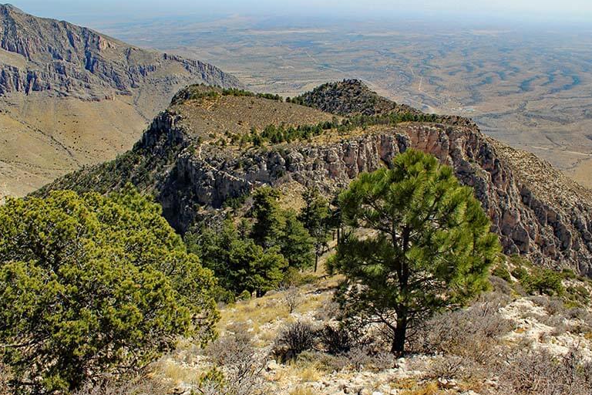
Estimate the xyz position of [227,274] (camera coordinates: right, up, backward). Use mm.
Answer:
(-4779, -5347, -27638)

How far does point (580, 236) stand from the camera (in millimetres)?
47836

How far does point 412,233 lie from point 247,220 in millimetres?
29148

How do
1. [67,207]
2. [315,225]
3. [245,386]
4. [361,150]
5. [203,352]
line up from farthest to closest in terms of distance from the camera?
1. [361,150]
2. [315,225]
3. [203,352]
4. [67,207]
5. [245,386]

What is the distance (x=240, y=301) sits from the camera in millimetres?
22379

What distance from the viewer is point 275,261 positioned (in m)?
27.4

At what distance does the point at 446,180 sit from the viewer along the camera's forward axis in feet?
32.7

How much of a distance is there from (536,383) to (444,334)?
3834 mm

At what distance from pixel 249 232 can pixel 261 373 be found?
84.2 ft

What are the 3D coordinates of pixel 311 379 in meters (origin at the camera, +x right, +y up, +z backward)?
(0.35, -4.06, -8.94)

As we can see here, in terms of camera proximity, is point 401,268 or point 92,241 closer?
point 92,241

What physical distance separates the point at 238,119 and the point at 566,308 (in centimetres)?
4853

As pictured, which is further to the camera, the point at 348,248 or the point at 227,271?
the point at 227,271

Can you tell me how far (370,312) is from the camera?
35.8ft

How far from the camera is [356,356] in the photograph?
385 inches

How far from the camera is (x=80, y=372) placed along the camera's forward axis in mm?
8056

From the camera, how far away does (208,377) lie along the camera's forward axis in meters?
7.84

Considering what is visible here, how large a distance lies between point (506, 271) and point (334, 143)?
2462 centimetres

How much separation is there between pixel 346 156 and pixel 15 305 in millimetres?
40519

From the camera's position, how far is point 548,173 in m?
56.4

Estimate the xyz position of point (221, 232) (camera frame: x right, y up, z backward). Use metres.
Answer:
(-6.50, -3.04, -34.34)

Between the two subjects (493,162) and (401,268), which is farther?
(493,162)

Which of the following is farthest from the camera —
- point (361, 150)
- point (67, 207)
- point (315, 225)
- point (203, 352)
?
point (361, 150)
